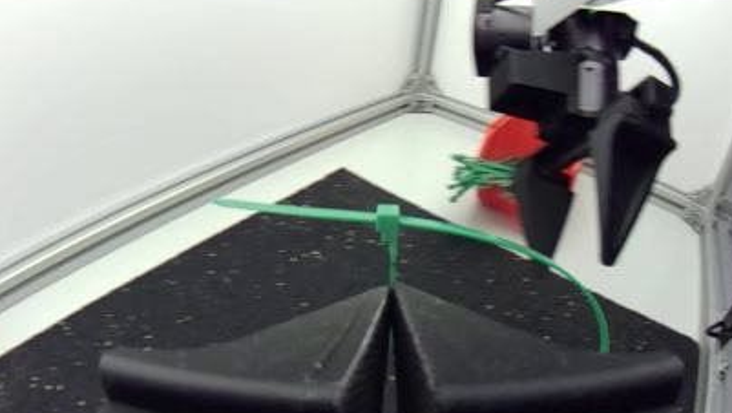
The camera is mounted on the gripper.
The distance between the lens and the spot at x=418, y=187 is 0.654 meters.
The spot at x=125, y=225 appears at a camera distance of 0.472 meters.
distance from the spot at x=344, y=145 to the spot at x=418, y=187 is roughly 0.183 meters
